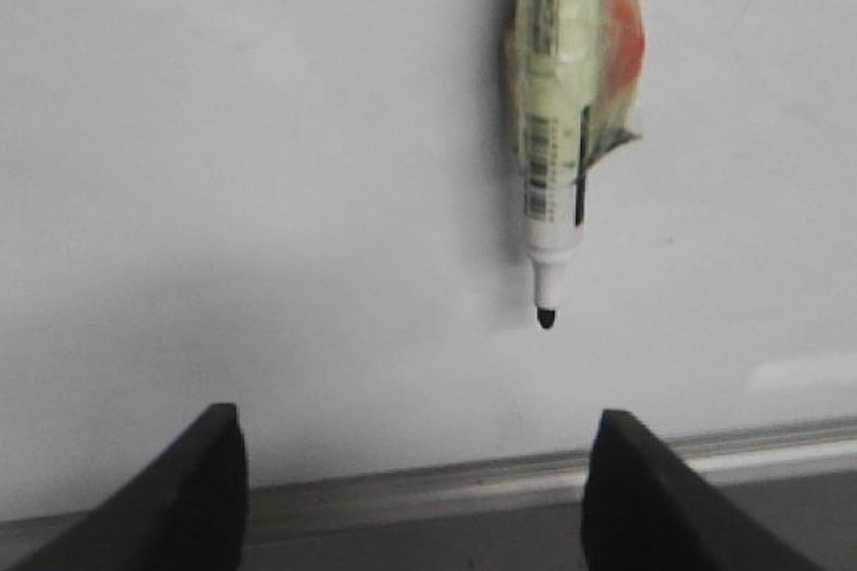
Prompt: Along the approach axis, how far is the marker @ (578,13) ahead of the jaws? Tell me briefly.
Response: Estimated 5.7 cm.

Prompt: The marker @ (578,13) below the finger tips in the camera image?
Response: No.

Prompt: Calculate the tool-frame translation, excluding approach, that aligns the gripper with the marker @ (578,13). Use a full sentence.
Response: It's 3.1 cm to the right and 5.9 cm up in the gripper's frame.

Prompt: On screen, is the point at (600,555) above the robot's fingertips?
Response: No.

